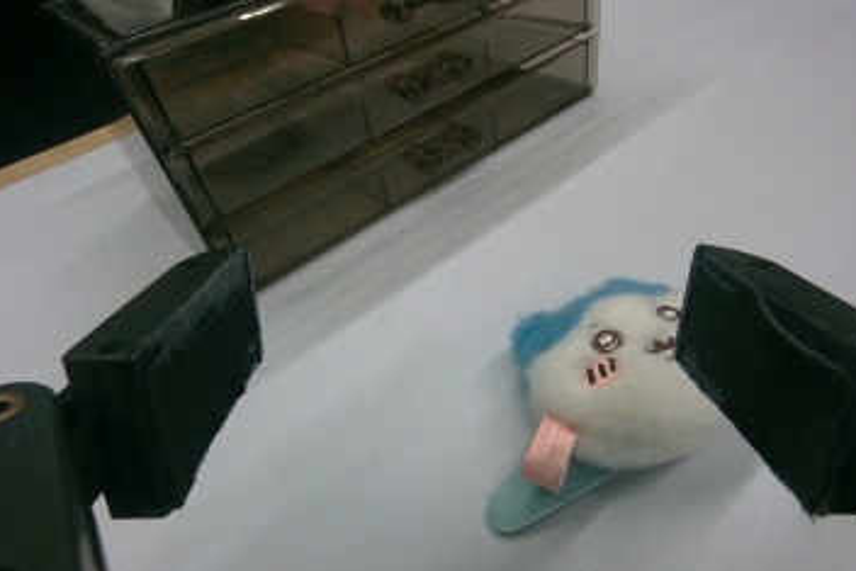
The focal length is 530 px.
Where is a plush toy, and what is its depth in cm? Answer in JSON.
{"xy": [623, 414], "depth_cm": 13.1}
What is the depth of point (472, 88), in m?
0.251
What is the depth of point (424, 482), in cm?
15.3
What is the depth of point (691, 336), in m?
0.094
